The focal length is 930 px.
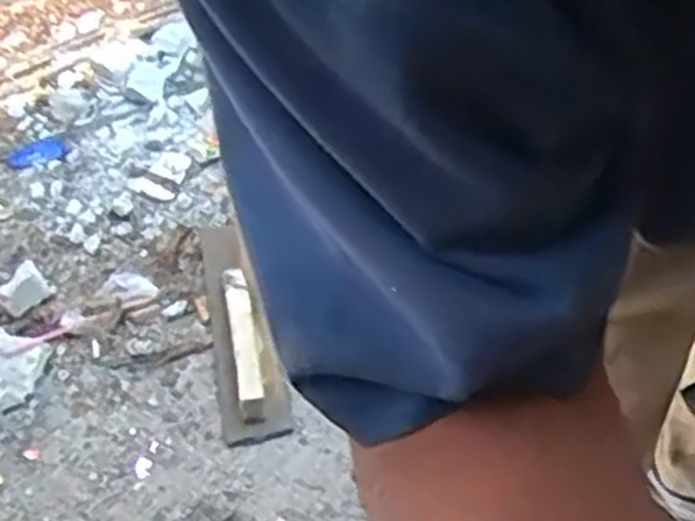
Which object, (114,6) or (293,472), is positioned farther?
(114,6)

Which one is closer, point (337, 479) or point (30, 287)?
point (337, 479)

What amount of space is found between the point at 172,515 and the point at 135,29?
1124 mm

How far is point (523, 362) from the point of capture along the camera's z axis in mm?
257

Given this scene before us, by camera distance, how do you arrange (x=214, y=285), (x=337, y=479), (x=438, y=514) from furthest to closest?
(x=214, y=285)
(x=337, y=479)
(x=438, y=514)

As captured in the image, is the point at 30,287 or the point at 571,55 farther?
the point at 30,287

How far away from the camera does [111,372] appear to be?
139.4 centimetres

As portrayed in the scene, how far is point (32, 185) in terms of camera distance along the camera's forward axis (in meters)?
1.721

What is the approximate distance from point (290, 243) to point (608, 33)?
11.7cm

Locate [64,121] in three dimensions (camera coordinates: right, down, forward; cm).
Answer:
(-56.1, -27.6, 184.7)

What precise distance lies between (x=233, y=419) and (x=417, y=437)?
3.483 ft

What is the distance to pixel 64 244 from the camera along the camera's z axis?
1.621 metres

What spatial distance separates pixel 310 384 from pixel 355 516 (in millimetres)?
1014

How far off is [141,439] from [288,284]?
1.100 metres

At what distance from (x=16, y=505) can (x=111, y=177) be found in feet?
2.152

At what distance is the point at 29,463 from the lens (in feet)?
4.284

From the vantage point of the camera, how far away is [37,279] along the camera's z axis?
154.1cm

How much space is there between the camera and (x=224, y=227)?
1574mm

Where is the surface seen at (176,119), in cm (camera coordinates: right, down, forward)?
(-33.4, -27.6, 181.5)

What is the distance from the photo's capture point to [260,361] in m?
1.357

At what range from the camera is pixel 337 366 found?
278 millimetres

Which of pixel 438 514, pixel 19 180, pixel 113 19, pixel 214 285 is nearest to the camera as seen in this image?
pixel 438 514

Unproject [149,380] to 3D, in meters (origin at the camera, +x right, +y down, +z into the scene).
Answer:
(-0.294, 0.179, 1.382)
